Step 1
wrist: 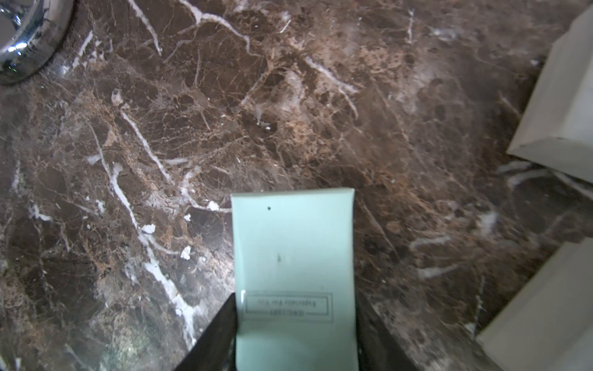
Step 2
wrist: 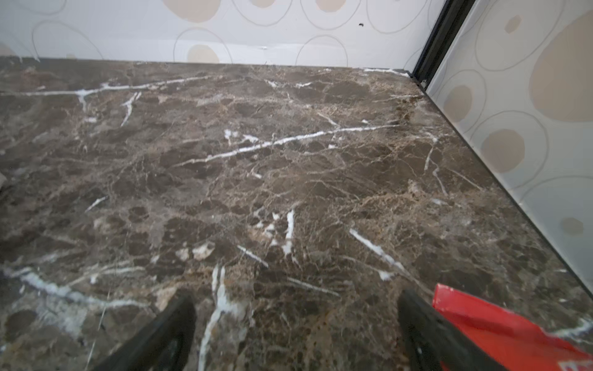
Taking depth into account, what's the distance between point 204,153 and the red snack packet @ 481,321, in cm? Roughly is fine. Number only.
25
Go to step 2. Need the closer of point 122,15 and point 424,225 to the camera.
point 424,225
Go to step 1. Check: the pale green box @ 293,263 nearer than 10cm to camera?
Yes.
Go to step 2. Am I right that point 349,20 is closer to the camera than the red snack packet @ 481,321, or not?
No.
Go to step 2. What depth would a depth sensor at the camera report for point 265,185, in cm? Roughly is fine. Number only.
21
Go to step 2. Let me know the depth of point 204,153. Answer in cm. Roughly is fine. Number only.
23
